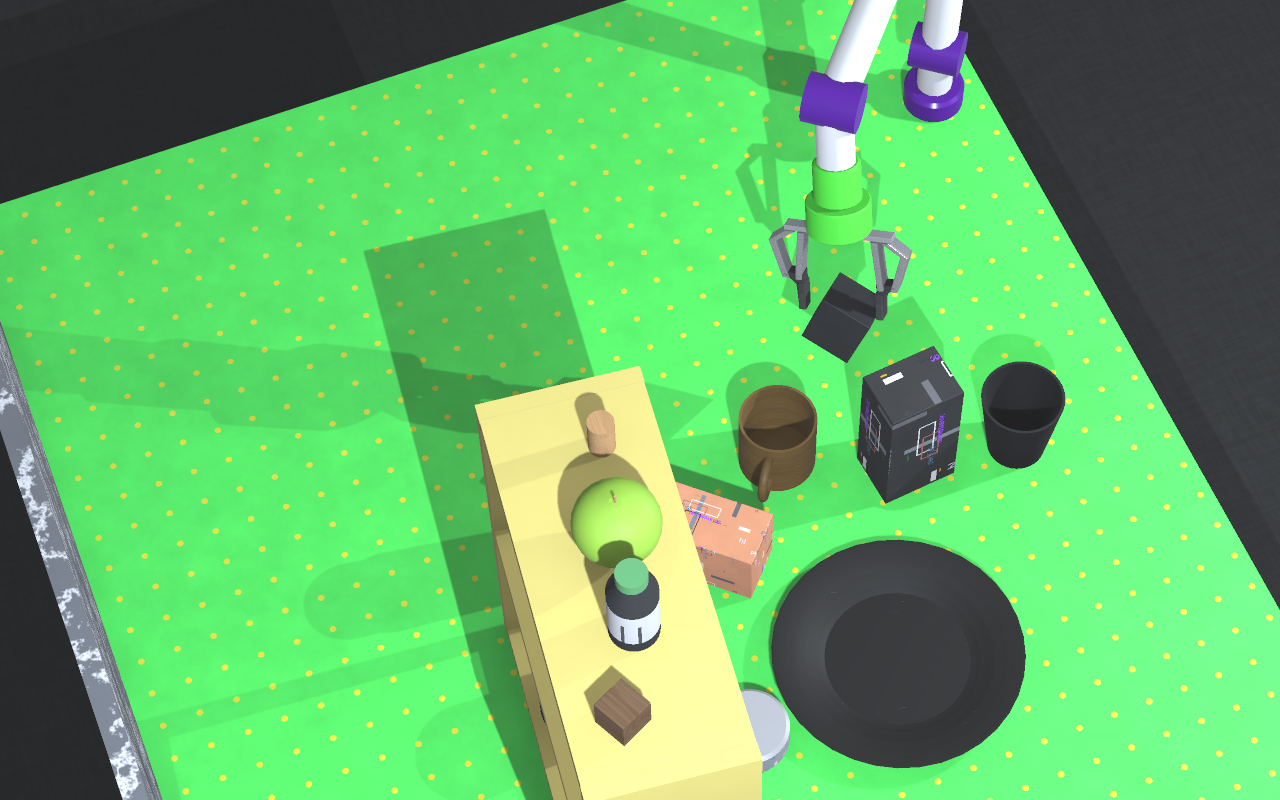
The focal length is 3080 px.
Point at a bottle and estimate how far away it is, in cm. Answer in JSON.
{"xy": [633, 606], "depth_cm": 270.0}
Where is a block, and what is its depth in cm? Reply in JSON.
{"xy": [842, 318], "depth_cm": 327.8}
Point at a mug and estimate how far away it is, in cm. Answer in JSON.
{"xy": [777, 438], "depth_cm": 340.1}
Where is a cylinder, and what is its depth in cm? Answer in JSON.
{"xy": [601, 433], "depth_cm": 283.6}
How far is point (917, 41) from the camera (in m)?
3.533
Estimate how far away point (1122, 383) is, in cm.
343.2
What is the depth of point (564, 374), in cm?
345.5
